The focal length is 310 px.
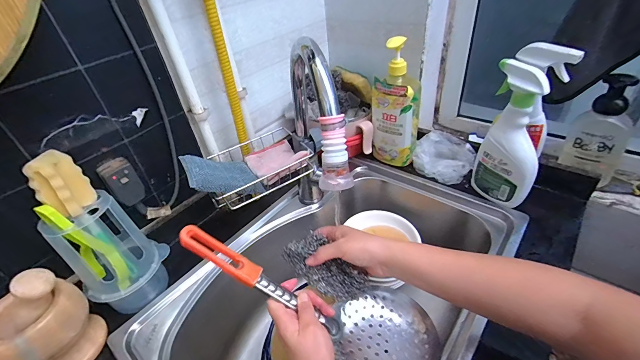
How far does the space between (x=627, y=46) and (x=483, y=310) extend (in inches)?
23.50

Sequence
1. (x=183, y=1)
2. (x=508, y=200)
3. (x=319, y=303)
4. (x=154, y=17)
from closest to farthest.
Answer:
(x=319, y=303)
(x=154, y=17)
(x=183, y=1)
(x=508, y=200)

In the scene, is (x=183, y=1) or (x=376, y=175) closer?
(x=183, y=1)

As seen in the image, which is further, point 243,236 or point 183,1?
point 243,236

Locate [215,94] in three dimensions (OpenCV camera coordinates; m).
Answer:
(-0.197, -0.162, 0.578)

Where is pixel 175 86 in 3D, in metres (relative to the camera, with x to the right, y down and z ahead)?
(-0.242, -0.157, 0.515)

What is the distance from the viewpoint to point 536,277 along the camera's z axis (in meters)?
0.309

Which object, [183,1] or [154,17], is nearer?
[154,17]

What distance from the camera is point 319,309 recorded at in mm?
406

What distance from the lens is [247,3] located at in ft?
1.852

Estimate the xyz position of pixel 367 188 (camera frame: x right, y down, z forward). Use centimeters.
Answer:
(10.9, 1.8, 69.9)

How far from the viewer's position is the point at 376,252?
1.239 ft

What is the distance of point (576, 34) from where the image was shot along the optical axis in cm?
63.3

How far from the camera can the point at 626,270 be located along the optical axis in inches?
23.58

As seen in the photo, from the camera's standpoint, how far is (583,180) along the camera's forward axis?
1.824 ft

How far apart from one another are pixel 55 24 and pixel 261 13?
12.98 inches

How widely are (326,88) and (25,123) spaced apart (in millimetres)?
389

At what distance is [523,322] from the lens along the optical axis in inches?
12.43

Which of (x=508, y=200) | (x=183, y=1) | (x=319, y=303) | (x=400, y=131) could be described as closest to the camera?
(x=319, y=303)

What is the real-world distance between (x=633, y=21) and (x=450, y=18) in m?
0.295

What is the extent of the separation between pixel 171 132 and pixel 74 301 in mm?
285

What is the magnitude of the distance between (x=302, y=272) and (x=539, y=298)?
0.874ft

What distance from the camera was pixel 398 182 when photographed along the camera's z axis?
665mm
